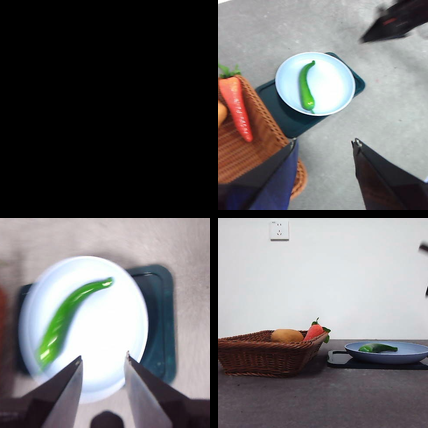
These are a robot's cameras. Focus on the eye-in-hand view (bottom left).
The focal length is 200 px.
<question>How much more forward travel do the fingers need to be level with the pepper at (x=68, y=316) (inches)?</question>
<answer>6.6 inches.</answer>
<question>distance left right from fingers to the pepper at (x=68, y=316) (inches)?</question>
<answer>2.1 inches to the left.</answer>
